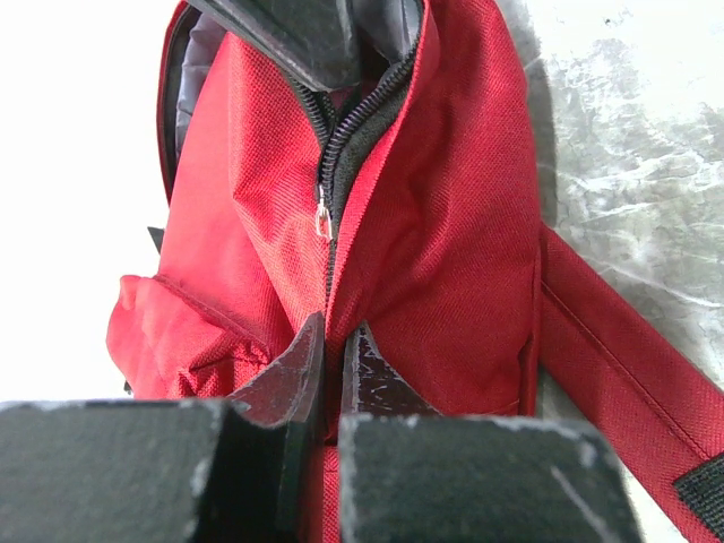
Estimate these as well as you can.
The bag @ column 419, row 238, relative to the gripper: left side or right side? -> Right
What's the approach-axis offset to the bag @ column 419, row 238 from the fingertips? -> 0.025 m
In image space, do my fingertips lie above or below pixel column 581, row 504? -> Above
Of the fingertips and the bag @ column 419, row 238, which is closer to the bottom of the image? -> The fingertips
